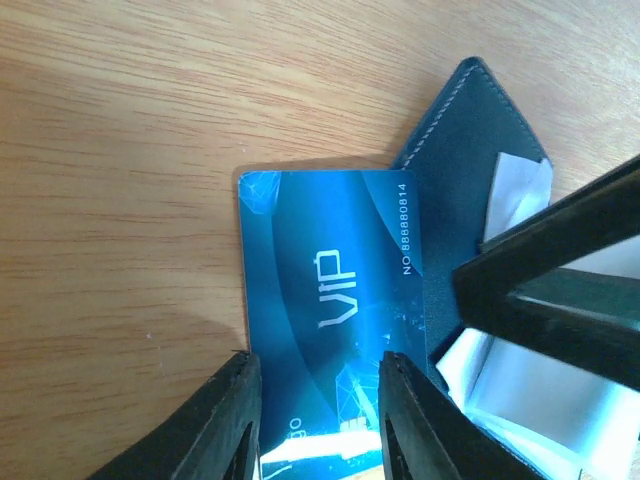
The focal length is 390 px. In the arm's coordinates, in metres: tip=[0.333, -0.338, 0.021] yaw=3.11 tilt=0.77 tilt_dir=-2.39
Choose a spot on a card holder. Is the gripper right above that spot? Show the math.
Card holder: at (472, 124)
Spot straight below the gripper: (300, 367)
Offset right in the image: about 0.062 m
Offset up in the image: about 0.076 m
Image right, in the arm's axes = (cos(yaw), sin(yaw)) = (cos(3.11), sin(3.11)) = (-1.000, 0.032)
Image up, in the arm's axes = (-sin(yaw), cos(yaw)) = (-0.032, -1.000)
Move = offset right * image right + offset up * image up = 0.062 * (-1.000, 0.032) + 0.076 * (-0.032, -1.000) = (-0.064, -0.074) m
New position = tip + move = (0.333, -0.338) + (-0.064, -0.074) = (0.269, -0.412) m
Length of the move = sqrt((-0.064)^2 + (-0.074)^2) = 0.098 m
Lined up (within 0.02 m)? 0.098 >= 0.02, so no
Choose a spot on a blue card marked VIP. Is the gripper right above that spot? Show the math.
Blue card marked VIP: at (332, 250)
Spot straight below the gripper: (300, 367)
Offset right in the image: about 0.008 m
Offset up in the image: about 0.031 m
Image right, in the arm's axes = (cos(yaw), sin(yaw)) = (cos(3.11), sin(3.11)) = (-1.000, 0.032)
Image up, in the arm's axes = (-sin(yaw), cos(yaw)) = (-0.032, -1.000)
Move = offset right * image right + offset up * image up = 0.008 * (-1.000, 0.032) + 0.031 * (-0.032, -1.000) = (-0.009, -0.031) m
New position = tip + move = (0.333, -0.338) + (-0.009, -0.031) = (0.324, -0.369) m
Length of the move = sqrt((-0.009)^2 + (-0.031)^2) = 0.032 m
Lined up (within 0.02 m)? 0.032 >= 0.02, so no
